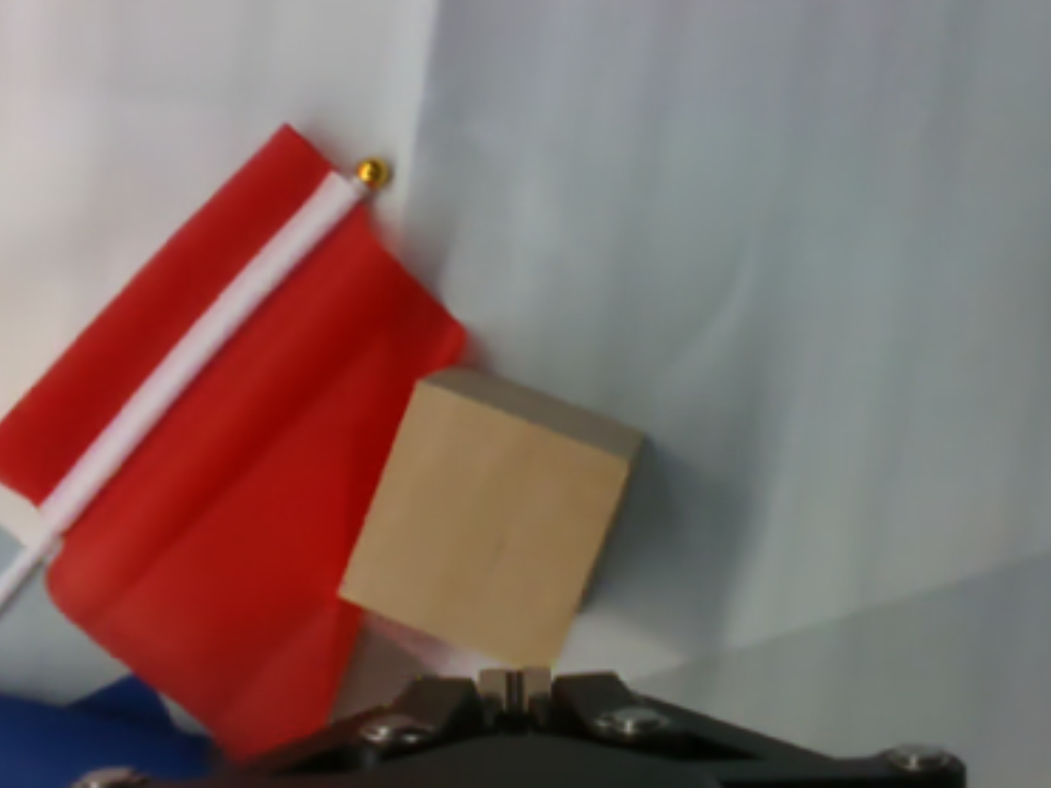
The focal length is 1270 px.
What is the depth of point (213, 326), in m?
0.375
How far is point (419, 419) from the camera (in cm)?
31.7
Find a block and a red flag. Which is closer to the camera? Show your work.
Block: pixel (507, 470), depth ≈ 31.5 cm
Red flag: pixel (199, 566), depth ≈ 37.7 cm
Comparison: 31.5 < 37.7
Answer: block
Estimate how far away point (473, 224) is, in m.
0.371
